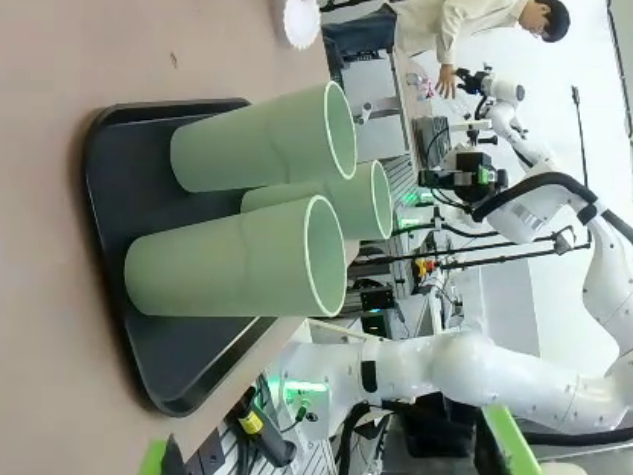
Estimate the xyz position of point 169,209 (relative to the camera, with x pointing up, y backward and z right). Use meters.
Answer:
(0.025, -0.478, -0.130)

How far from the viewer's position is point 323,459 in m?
1.140

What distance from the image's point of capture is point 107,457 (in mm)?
360

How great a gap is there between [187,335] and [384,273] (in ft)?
6.728

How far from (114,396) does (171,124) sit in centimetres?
24.9

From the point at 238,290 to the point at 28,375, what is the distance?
0.150 metres

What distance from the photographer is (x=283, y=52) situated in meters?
0.818

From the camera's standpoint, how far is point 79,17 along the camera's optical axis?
1.238ft

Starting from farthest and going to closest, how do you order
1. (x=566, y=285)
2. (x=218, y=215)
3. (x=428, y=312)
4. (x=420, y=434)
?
(x=566, y=285) → (x=420, y=434) → (x=428, y=312) → (x=218, y=215)

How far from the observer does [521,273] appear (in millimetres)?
2573

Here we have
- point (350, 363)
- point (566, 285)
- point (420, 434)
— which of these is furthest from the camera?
point (566, 285)

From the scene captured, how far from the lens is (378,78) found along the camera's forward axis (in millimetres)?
2610

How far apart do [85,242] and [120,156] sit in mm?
81

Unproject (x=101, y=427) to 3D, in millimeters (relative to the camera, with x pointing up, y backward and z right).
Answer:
(-135, -359, -154)

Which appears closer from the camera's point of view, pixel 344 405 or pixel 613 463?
pixel 344 405

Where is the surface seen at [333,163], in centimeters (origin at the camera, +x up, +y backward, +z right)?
(5.8, -42.8, 1.4)

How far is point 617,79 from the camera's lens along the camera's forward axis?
10.068ft

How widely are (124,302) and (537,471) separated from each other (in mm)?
341

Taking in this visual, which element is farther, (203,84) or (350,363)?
(350,363)

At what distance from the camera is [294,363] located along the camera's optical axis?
0.984 m

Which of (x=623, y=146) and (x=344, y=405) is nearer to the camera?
(x=344, y=405)

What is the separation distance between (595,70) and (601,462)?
269.9 cm

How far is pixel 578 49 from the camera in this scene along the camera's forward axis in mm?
3034
